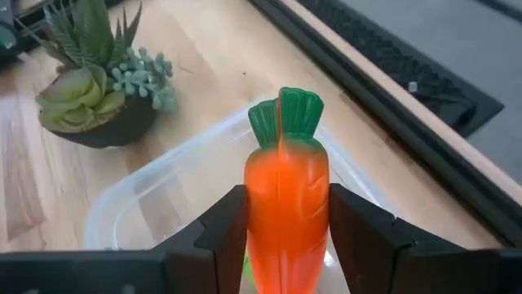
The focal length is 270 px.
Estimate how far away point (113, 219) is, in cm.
18.2
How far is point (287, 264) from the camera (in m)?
0.095
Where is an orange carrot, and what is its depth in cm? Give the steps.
Position in the image: (285, 192)
Endpoints: (247, 190), (328, 190)
Span in the image = 328 - 247 = 81 px
Actual span: about 3.0 cm
Depth = focal length * actual span / span in the image = 270 * 3.0 / 81 = 10.0 cm
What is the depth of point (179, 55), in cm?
33.5
